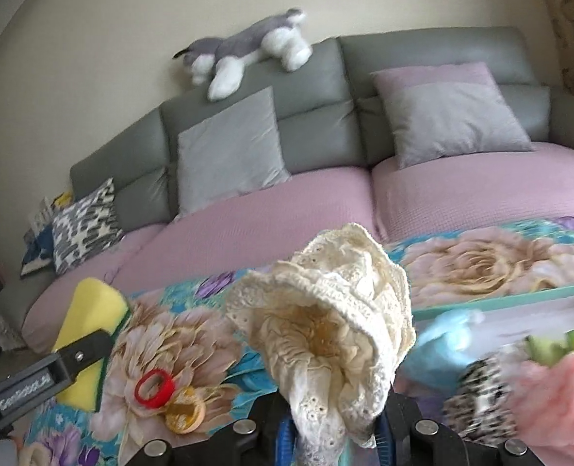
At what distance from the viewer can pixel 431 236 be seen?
16.53 inches

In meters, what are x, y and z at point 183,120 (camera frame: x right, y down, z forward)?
(-0.444, -0.485, 1.151)

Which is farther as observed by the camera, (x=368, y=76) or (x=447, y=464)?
(x=368, y=76)

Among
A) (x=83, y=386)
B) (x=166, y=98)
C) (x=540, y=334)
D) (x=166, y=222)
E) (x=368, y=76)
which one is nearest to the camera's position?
(x=83, y=386)

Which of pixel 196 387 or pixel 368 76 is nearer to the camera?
pixel 196 387

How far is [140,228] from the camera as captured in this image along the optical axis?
4.023 ft

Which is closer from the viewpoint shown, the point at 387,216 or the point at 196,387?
the point at 196,387

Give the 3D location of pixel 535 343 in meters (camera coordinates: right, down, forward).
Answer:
(0.214, 0.086, 0.178)

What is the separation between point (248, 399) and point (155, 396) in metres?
0.13

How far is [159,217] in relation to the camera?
121.8 cm

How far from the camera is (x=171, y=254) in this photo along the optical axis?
2.348ft

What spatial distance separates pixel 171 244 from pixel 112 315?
628mm

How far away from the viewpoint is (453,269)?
32.9 centimetres

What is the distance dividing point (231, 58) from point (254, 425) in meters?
1.28

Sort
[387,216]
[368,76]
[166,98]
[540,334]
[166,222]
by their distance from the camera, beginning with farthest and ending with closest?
[166,98], [166,222], [368,76], [387,216], [540,334]

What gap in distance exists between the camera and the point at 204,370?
31.9 cm

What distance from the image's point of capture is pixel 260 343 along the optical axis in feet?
0.34

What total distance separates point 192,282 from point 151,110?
1253 mm

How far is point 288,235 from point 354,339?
0.49 metres

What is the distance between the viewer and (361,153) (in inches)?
38.51

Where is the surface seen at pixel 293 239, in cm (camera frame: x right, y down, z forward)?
(1.3, 1.3, 55.6)

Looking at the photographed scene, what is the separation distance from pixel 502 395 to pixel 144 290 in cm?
65.0

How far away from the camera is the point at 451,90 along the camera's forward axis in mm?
707
